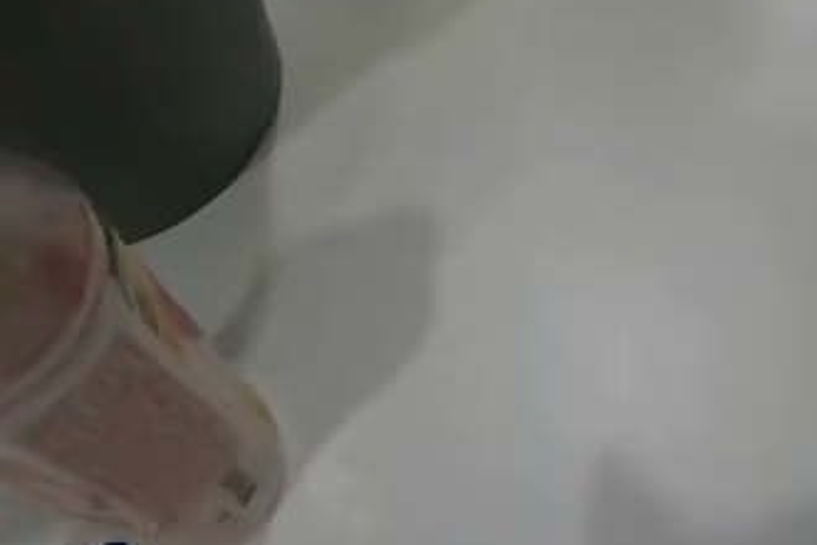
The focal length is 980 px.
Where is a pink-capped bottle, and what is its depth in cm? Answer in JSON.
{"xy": [33, 343], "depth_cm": 20.6}
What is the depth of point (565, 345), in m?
0.358
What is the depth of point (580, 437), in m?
0.342
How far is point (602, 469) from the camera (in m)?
0.336
